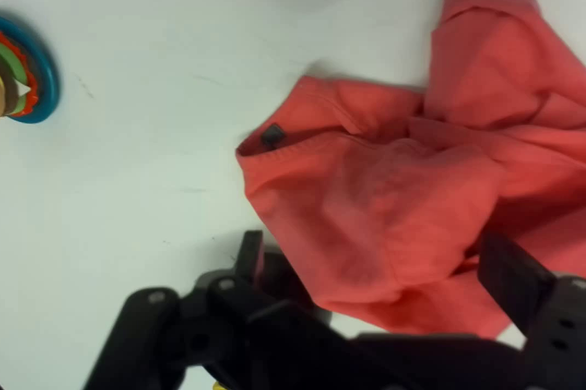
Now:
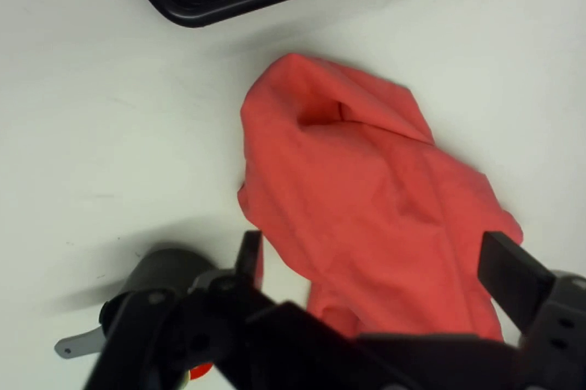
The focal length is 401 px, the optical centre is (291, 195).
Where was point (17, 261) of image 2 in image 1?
[121, 258]
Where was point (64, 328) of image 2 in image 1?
hidden
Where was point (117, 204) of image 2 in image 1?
[208, 201]
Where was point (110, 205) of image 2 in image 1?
[201, 202]
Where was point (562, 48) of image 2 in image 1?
out of view
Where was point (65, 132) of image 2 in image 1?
[154, 121]
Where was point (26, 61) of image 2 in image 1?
[113, 44]
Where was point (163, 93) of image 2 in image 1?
[250, 65]
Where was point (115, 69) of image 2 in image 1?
[198, 42]
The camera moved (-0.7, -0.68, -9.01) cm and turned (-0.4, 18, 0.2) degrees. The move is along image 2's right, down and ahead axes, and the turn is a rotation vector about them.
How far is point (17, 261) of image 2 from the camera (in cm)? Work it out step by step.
Match in image 1: (121, 258)
Lens distortion: small
With the camera's turn undone = (121, 258) rotated by (0.4, -18, -0.2) degrees = (-57, 270)
Disparity in x = -57 - 17 = -74 px
Pixels from centre = -57 - 291 = -348 px
Depth = (focal length · move right - pixels from centre · move ahead) / disparity = (401 · (-0.7) - (-348) · (-9.01)) / (-74) = (-280.7 - 3135.48) / (-74) = -3416.18 / (-74) = 46.2 cm
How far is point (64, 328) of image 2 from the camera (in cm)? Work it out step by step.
Match in image 1: hidden, so can't triangulate
Depth by eye ≈ 50.9 cm
